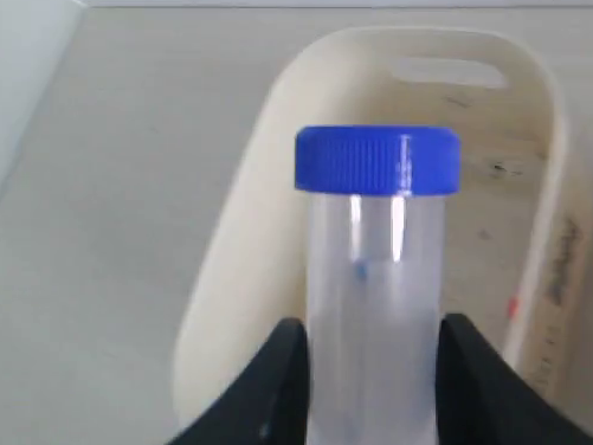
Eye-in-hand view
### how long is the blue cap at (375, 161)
30 mm

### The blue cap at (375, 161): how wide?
12 mm

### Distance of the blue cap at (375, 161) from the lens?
96 mm

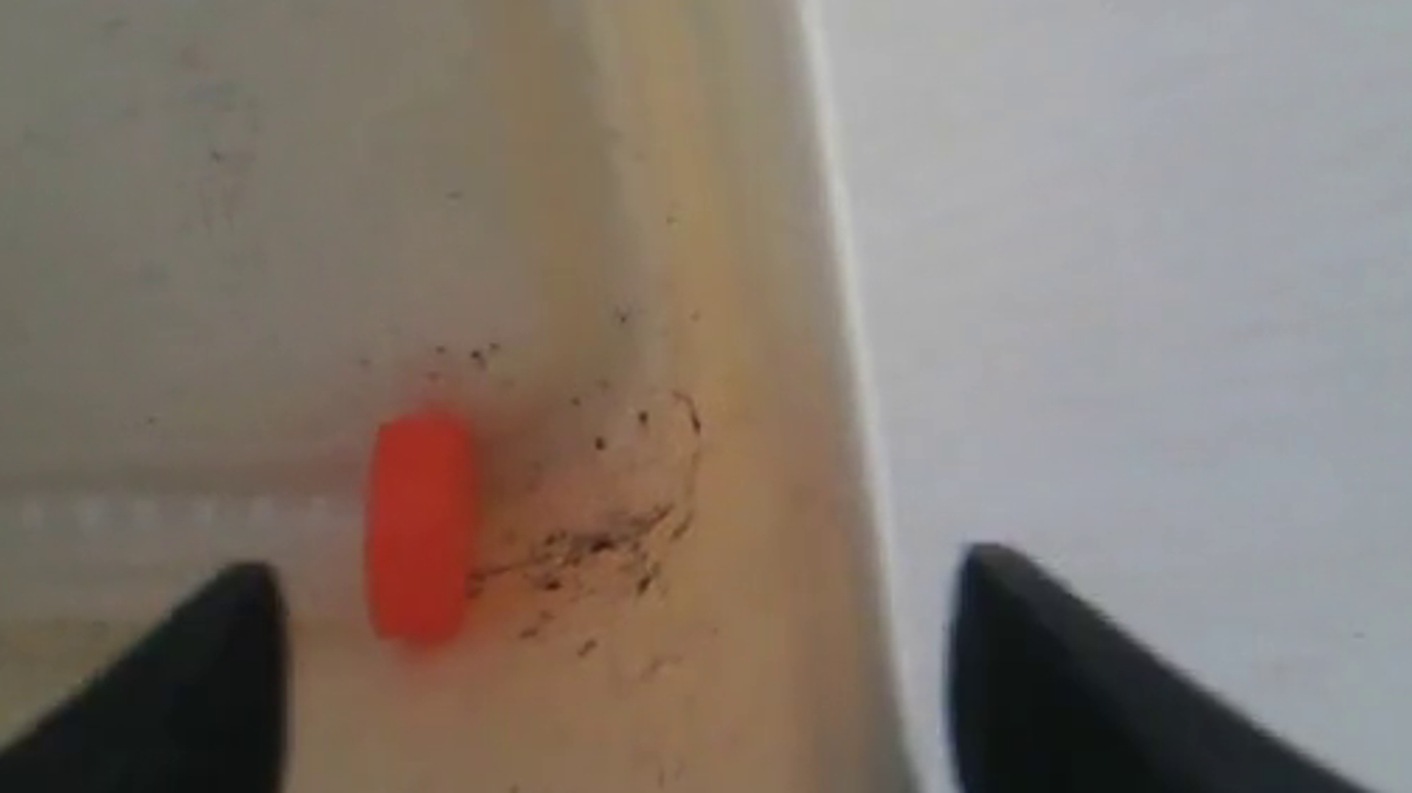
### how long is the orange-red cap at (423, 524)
39 mm

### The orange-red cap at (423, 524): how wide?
18 mm

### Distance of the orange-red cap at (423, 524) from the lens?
222 mm

